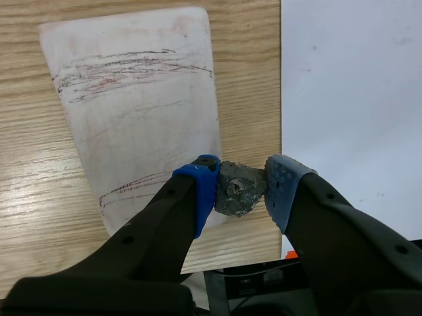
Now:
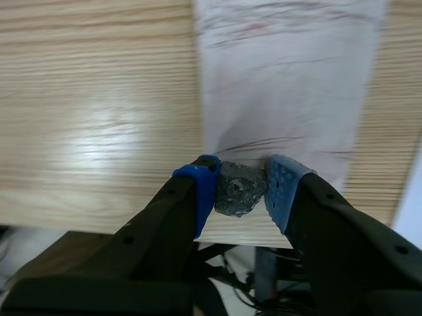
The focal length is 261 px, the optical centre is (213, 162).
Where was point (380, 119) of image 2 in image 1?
[244, 144]
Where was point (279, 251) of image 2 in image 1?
[227, 271]
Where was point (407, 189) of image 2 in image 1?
hidden
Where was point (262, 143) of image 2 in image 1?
[143, 180]
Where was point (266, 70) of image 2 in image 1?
[128, 116]
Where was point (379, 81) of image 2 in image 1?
[234, 114]
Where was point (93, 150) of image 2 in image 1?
out of view
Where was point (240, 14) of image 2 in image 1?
[92, 72]
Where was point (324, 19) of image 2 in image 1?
[166, 71]
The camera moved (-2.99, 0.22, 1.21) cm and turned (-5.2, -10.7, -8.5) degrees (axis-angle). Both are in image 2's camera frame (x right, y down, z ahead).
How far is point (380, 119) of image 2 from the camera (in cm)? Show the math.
Same point in image 1: (244, 144)
Lens distortion: small
Corrected for the turn = (244, 144) rotated by (5.2, 10.7, 8.5) degrees = (300, 128)
Parallax in x = 300 - 380 = -80 px
Pixels from centre = 300 - 213 = 87 px
Depth = (focal length * move right - pixels from centre * move ahead) / parallax = (261 * (-2.99) - 87 * 1.21) / (-80) = (-780.39 - 105.27) / (-80) = -885.66 / (-80) = 11.1 cm
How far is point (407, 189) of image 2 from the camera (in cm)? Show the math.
Same point in image 1: hidden, so can't triangulate
Depth: about 12.3 cm
